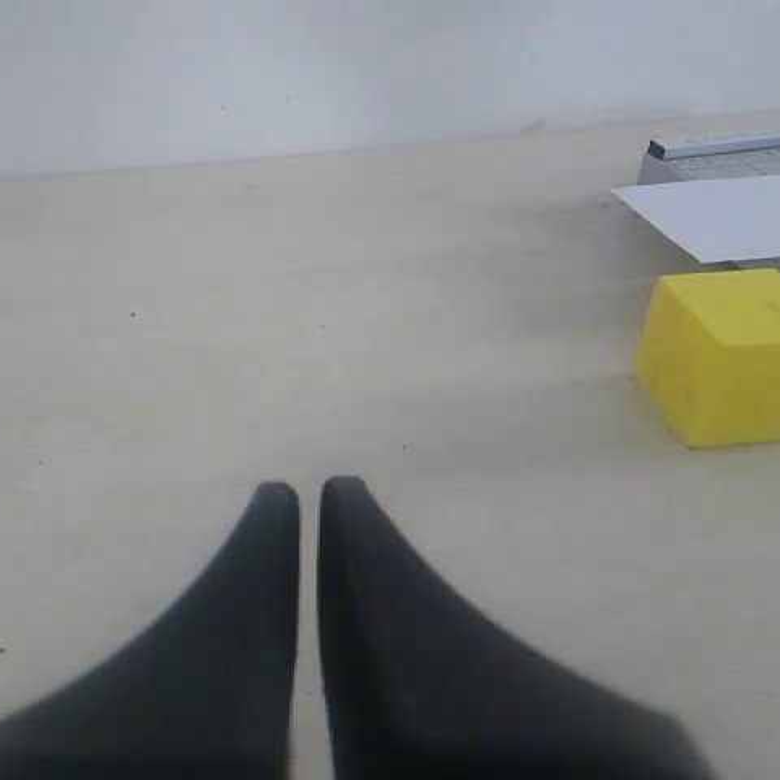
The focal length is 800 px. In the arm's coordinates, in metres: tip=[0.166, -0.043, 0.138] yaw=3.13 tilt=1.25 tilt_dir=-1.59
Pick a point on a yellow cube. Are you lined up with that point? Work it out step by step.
Yellow cube: at (738, 356)
Going straight down, the gripper lands: below the picture
Error right in the picture ≈ 0.184 m
Error up in the picture ≈ 0.195 m
Picture right, in the arm's axes = (cos(yaw), sin(yaw)) = (cos(3.13), sin(3.13)) = (-1.000, 0.012)
Picture up, in the arm's axes = (-sin(yaw), cos(yaw)) = (-0.012, -1.000)
Move = error right · picture right + error up · picture up = 0.184 · (-1.000, 0.012) + 0.195 · (-0.012, -1.000) = (-0.186, -0.193) m
Goal = tip + move = (0.166, -0.043) + (-0.186, -0.193) = (-0.020, -0.236) m
Distance to move = √((-0.186)² + (-0.193)²) = 0.268 m
Lined up (within 0.02 m)? 0.268 ≥ 0.02, so no
